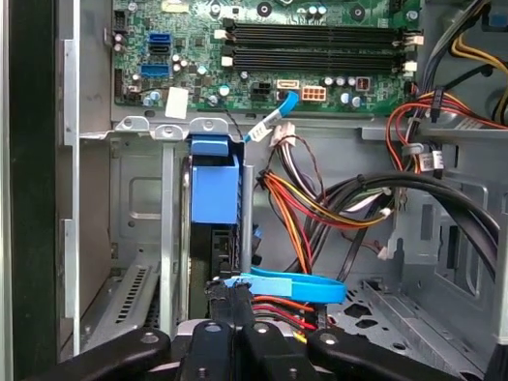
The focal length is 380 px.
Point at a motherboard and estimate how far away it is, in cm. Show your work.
Pixel: (241, 11)
Edges: (114, 10), (419, 16)
Apparent size = sqrt((419 - 114)**2 + (16 - 10)**2) = 305 px
Physical size ~ 24.6 cm
Distance from the camera = focal length * physical size / apparent size = 380 * 24.6 / 305 = 30.6 cm
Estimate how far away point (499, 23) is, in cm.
31.9
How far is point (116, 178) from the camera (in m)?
0.333
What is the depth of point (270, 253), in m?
0.335
